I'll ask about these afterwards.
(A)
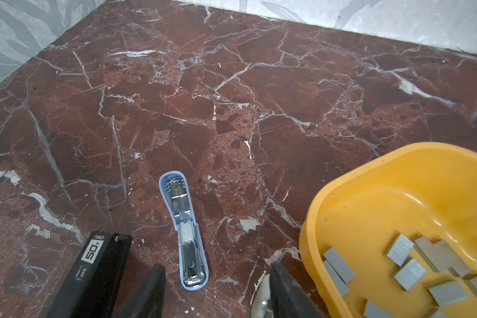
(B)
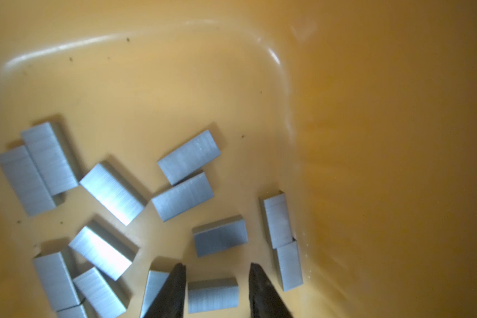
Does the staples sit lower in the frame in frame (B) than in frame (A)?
no
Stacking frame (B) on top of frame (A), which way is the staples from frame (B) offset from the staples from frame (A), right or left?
left
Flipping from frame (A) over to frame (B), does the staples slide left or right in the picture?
left
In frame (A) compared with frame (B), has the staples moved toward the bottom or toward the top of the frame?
toward the bottom
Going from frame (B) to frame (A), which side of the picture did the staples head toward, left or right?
right
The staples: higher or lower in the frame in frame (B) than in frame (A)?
higher
